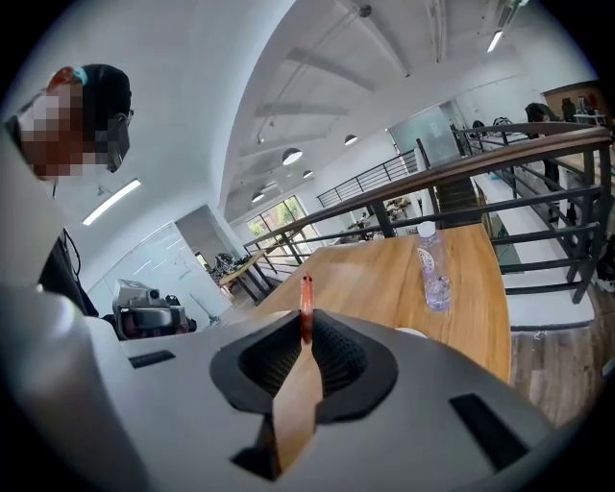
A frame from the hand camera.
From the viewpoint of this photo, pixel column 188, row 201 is 224.6 cm away.
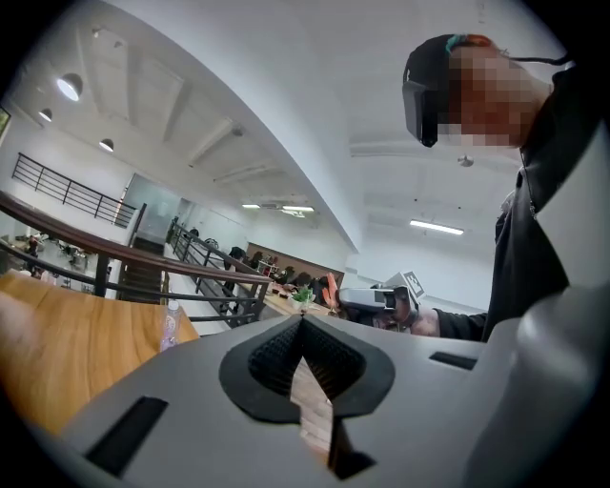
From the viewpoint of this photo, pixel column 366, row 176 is 230.8 cm away.
